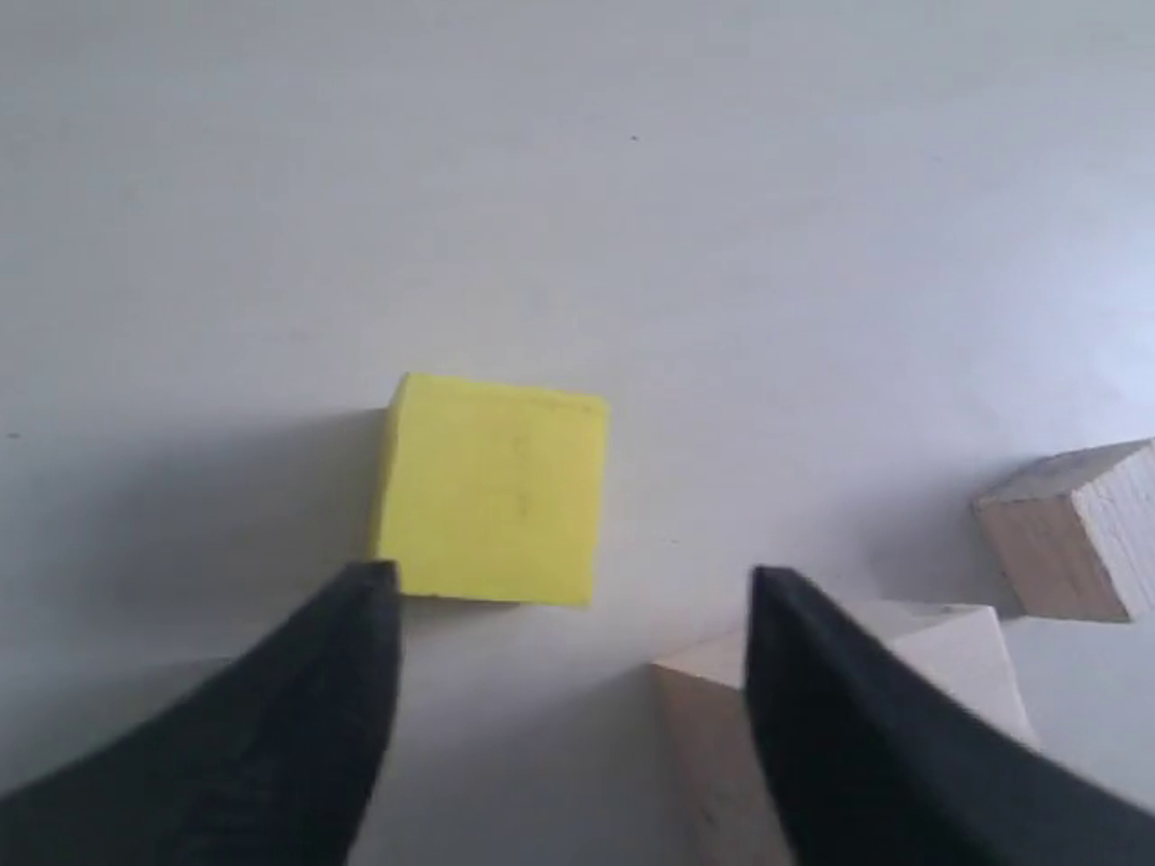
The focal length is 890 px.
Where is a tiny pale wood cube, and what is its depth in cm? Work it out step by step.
Position in the image: (1069, 527)
Edges: (1064, 453), (1064, 617)
Apparent size = 617 - 453 = 164 px
Actual size ≈ 6.3 cm
Distance = focal length · actual size / apparent size = 890 · 6.3 / 164 = 34.2 cm
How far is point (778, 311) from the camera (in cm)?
34.7
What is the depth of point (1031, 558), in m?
0.34
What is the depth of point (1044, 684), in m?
0.35
